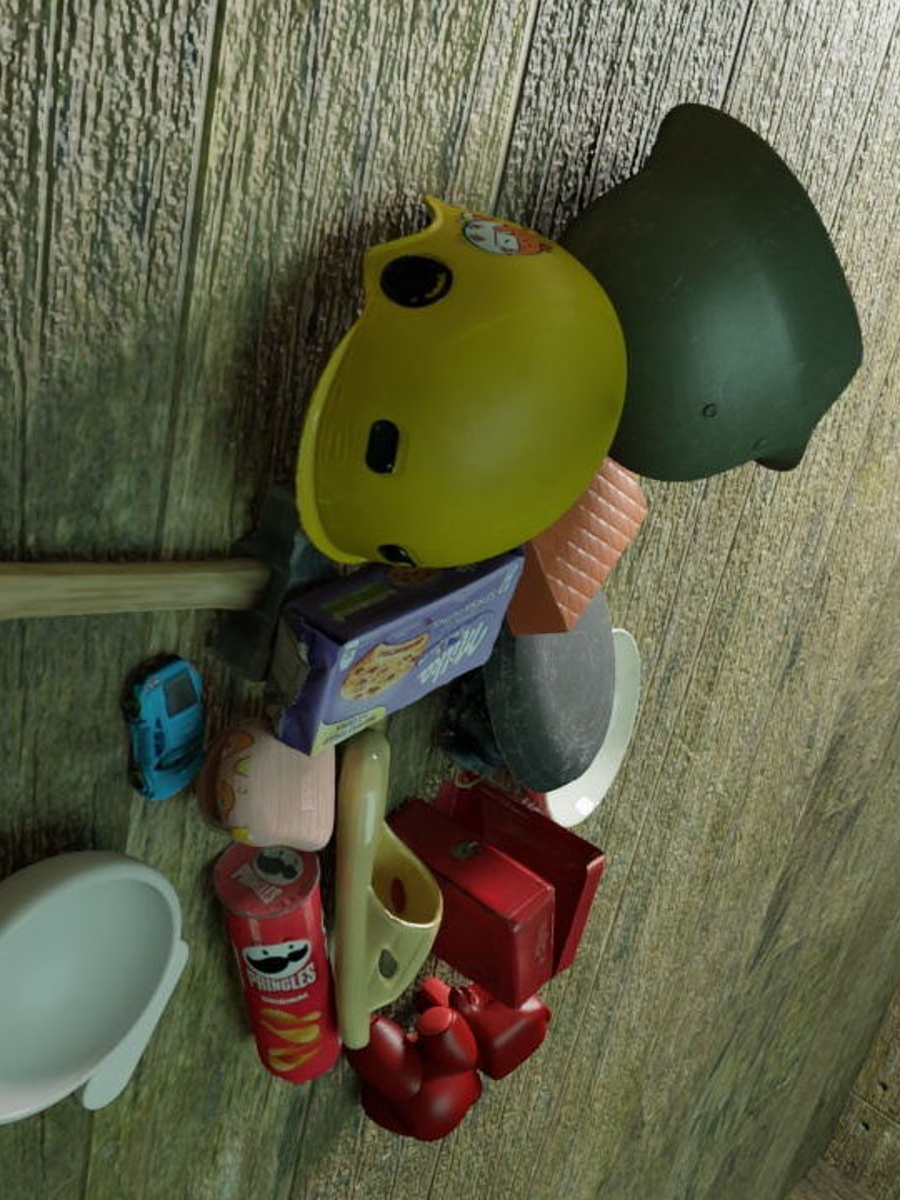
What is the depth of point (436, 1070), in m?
1.334
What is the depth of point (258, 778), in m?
0.949
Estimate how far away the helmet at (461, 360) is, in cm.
90.4
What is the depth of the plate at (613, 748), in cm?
136.0
